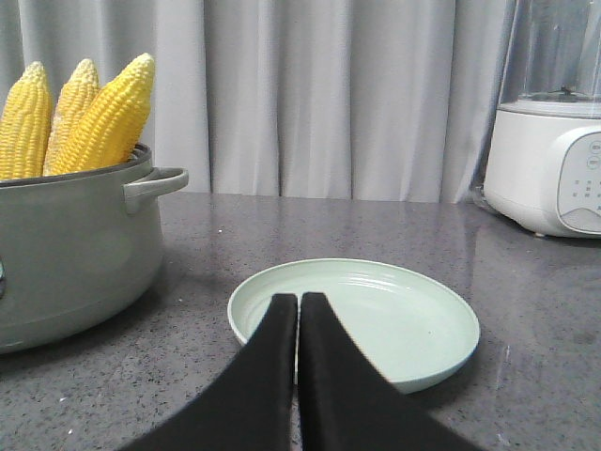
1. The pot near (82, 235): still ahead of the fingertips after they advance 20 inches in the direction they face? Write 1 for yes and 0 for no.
0
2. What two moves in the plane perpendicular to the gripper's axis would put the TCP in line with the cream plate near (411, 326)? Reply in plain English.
Aligning the claw with the cream plate near (411, 326) in the end effector's frame takes 3.7 inches right and 6.2 inches down.
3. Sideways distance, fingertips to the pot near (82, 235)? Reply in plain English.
6.1 inches left to line up with the pot near (82, 235).
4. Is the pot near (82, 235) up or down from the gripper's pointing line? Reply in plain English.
To aim directly at the pot near (82, 235), the end effector must shift, in its own frame, down.
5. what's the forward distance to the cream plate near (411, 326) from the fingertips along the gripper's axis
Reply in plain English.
Estimated 8.8 inches.
